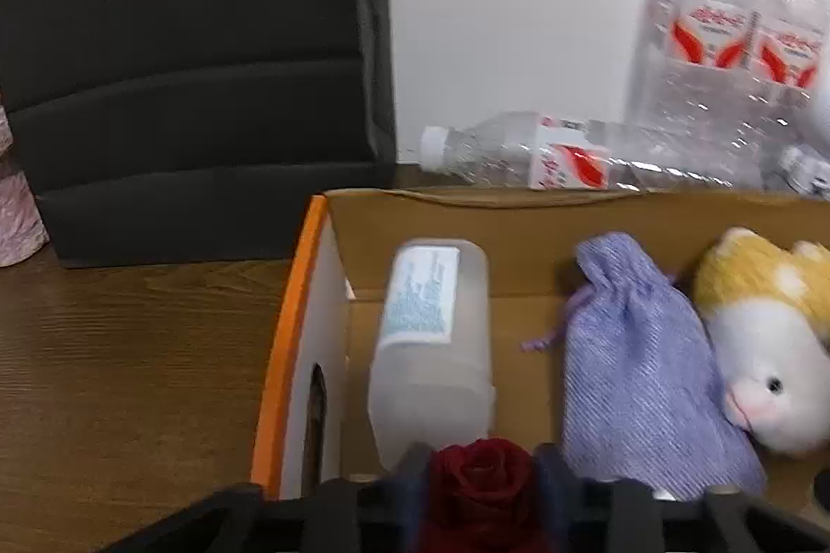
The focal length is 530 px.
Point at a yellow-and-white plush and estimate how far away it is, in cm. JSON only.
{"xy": [771, 346], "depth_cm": 21.3}
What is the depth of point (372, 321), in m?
0.272
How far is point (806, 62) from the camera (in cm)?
28.7
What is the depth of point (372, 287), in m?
0.278
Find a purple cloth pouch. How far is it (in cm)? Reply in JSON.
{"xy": [635, 366], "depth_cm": 21.1}
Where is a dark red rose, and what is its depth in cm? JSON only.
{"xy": [482, 509], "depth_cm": 13.4}
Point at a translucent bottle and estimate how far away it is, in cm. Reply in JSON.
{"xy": [433, 346], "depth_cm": 18.4}
